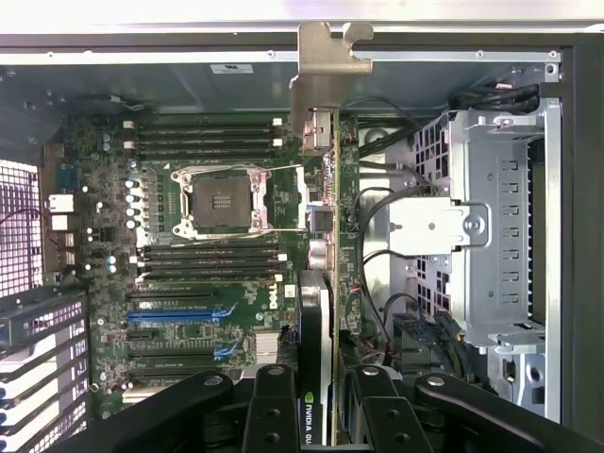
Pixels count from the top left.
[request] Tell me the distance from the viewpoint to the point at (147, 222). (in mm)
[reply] About 382 mm
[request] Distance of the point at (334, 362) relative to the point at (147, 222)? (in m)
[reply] About 0.306 m
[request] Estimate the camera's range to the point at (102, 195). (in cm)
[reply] About 38.1 cm
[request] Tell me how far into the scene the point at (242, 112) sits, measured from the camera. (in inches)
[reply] About 14.9 in
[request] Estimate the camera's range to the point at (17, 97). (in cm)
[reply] About 27.7 cm
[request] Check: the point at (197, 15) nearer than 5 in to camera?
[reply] No
